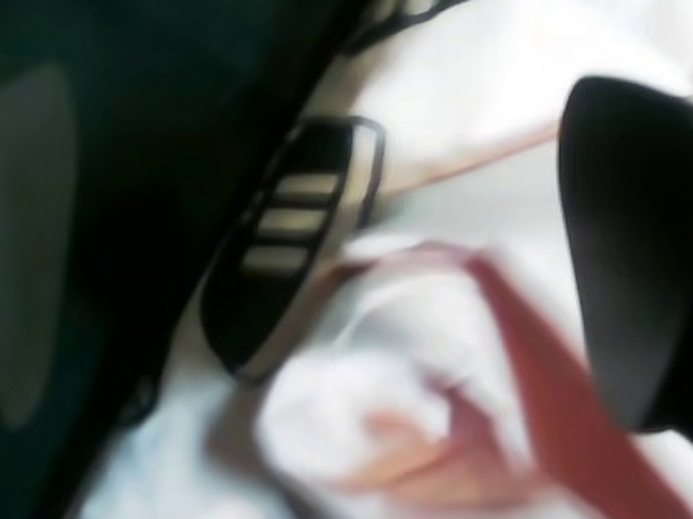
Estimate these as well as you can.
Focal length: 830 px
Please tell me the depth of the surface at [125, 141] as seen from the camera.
21.2 cm.
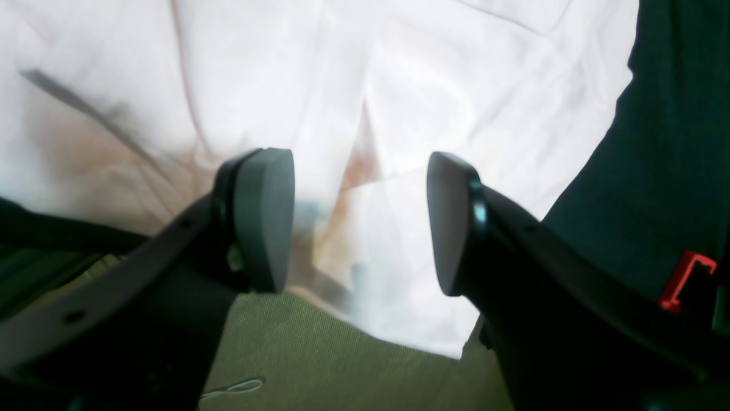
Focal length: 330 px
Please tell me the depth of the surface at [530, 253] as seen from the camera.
7.1 cm.
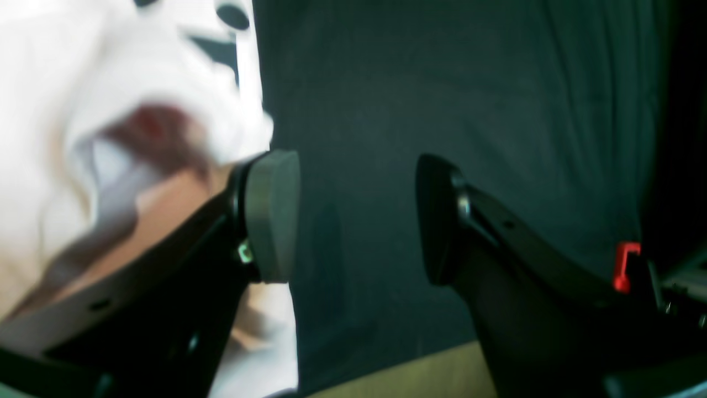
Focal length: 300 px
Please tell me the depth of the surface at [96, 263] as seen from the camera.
14.5 cm.
